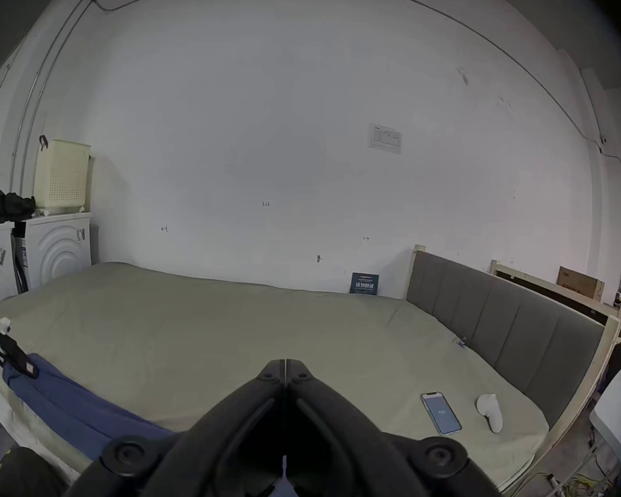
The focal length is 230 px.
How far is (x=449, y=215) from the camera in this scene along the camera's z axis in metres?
1.387

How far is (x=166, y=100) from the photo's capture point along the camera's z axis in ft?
3.549

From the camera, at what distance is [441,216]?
138.0cm

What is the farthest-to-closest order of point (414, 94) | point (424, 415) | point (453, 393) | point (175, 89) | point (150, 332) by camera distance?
point (414, 94) → point (175, 89) → point (150, 332) → point (453, 393) → point (424, 415)

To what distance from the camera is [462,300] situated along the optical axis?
0.805 metres

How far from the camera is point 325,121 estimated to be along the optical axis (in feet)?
4.018

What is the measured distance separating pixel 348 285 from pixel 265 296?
540 millimetres

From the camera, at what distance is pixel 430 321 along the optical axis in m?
0.914

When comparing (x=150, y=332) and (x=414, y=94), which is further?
(x=414, y=94)

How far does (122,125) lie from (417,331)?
2.138 meters

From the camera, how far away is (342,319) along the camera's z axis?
0.918 metres

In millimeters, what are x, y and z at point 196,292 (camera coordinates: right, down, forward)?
(-543, 204, 971)

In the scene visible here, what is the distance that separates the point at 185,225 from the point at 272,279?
0.627 m

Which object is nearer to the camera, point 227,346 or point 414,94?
point 227,346

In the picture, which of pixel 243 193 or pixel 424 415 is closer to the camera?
pixel 424 415

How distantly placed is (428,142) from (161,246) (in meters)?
1.878

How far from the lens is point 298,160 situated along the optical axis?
48.95 inches

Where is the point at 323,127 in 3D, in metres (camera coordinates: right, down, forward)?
(0.089, -0.720, 1.228)

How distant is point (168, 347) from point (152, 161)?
1.205 meters

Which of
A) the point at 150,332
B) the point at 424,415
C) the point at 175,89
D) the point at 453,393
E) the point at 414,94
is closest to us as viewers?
the point at 424,415

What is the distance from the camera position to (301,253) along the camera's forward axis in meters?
1.319

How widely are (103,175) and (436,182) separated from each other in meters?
2.310

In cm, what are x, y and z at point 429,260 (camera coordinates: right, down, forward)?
(65.7, 5.5, 114.4)
